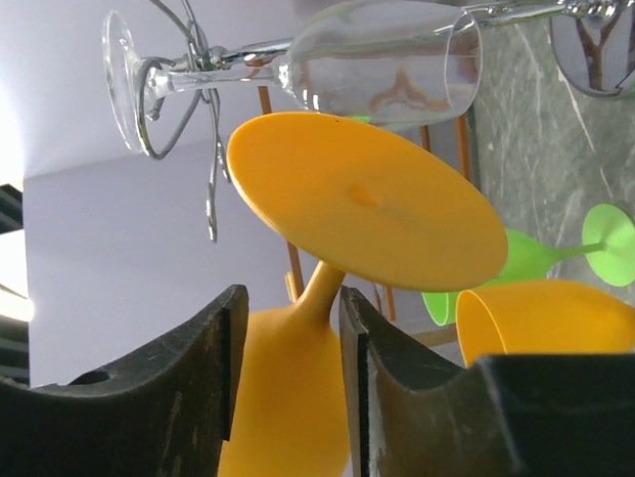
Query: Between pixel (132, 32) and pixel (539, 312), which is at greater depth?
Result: Pixel (132, 32).
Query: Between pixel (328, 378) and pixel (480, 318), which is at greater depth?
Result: Pixel (480, 318).
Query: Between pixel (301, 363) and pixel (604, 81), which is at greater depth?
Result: Pixel (604, 81).
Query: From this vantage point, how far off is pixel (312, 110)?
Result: 23.1 centimetres.
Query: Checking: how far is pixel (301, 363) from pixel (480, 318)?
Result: 23.1 centimetres.
